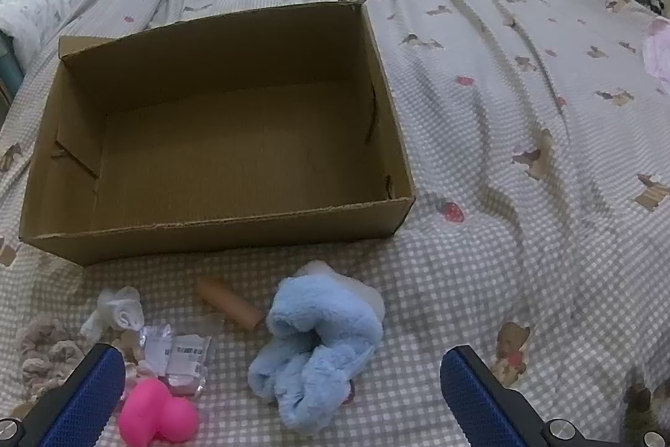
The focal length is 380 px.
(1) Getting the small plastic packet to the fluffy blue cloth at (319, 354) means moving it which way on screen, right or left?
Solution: right
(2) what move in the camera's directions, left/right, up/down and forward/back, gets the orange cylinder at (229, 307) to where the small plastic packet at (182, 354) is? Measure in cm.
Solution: 3.2 centimetres left, then 3.2 centimetres down, then 1.0 centimetres back
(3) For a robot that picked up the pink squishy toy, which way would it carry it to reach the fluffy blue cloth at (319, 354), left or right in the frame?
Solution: right
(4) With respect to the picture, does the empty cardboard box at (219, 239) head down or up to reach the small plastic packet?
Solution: down
